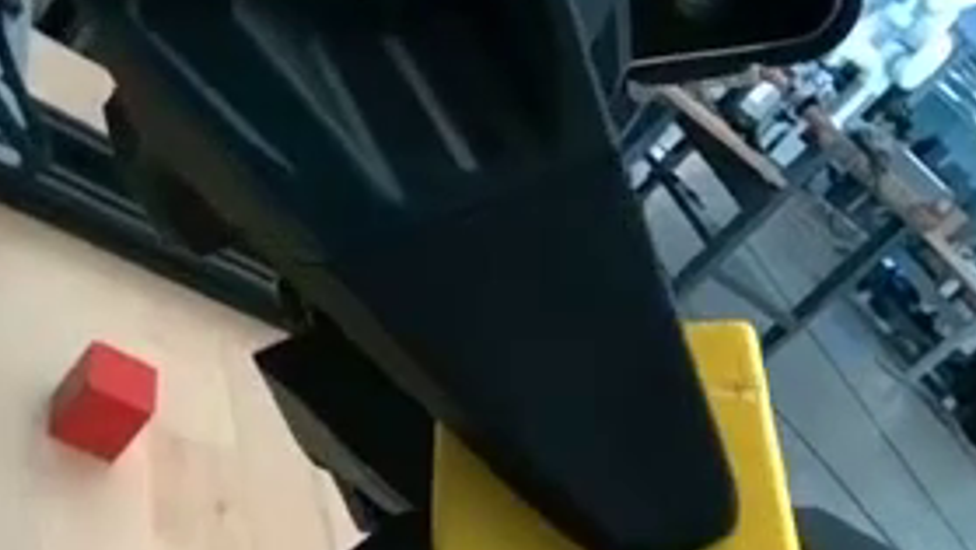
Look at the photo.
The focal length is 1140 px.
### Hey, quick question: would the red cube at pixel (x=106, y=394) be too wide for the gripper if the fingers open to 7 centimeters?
no

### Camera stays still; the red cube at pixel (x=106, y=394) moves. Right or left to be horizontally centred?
right

